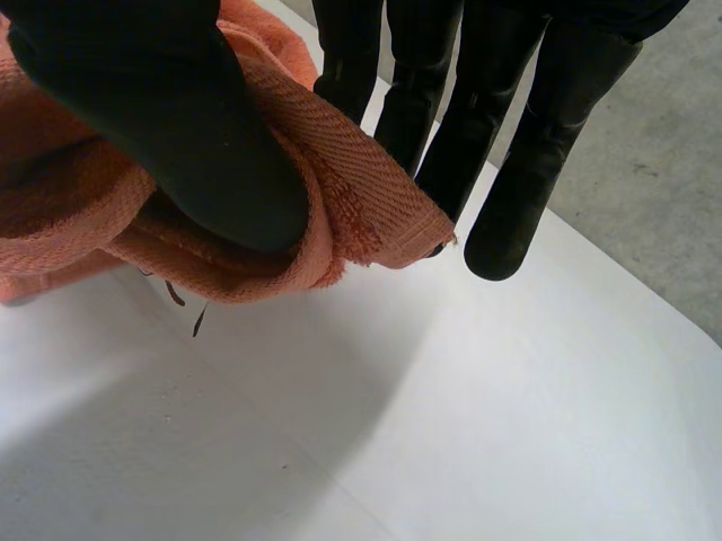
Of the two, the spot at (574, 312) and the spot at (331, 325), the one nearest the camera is the spot at (331, 325).
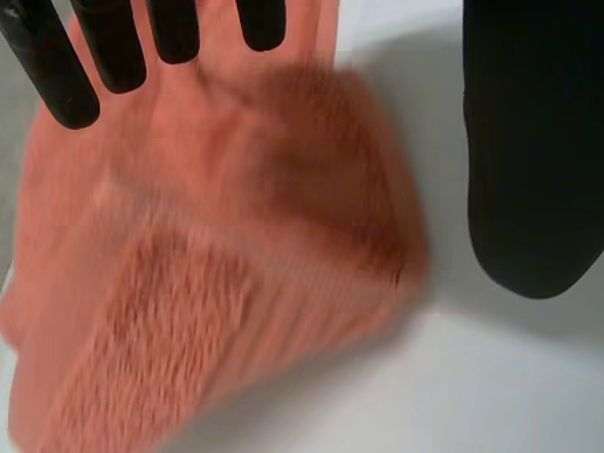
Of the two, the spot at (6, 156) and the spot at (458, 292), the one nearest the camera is the spot at (458, 292).
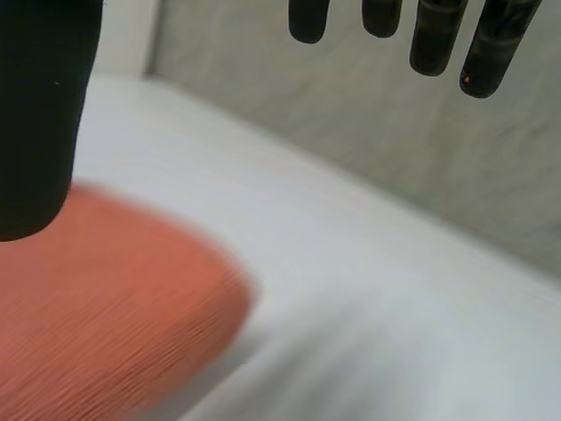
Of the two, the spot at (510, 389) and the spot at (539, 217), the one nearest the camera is the spot at (510, 389).
